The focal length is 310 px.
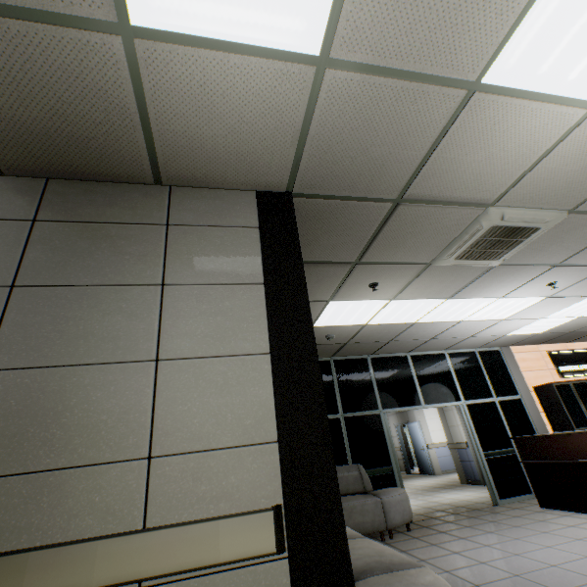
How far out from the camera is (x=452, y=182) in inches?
106

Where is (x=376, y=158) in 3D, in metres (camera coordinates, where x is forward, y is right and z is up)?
(2.36, 0.63, 1.02)

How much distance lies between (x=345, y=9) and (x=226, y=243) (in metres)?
1.45

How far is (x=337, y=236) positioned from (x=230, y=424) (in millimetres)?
2119

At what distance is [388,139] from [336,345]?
485cm

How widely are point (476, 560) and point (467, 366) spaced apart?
486 centimetres

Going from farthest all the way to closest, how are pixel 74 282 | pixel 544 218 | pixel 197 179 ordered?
pixel 544 218
pixel 197 179
pixel 74 282

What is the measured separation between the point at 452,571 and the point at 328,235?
162 inches

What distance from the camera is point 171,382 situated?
1.72 metres

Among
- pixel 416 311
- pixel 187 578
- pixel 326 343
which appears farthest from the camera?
pixel 326 343

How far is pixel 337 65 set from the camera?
176cm

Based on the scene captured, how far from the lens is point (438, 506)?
722 centimetres

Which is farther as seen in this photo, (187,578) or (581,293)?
(581,293)

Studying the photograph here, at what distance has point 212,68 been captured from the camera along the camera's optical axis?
1.68 meters

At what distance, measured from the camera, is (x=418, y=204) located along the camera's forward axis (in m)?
2.91

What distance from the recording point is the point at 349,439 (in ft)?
21.7

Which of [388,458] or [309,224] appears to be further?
[388,458]

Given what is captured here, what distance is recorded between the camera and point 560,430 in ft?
24.5

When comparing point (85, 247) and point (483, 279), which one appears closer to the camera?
point (85, 247)

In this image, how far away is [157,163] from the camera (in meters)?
2.17

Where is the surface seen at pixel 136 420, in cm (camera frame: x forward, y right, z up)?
(160, -80, -65)

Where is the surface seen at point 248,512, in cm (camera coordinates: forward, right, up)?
(149, -21, -103)

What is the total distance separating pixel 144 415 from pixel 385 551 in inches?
91.8
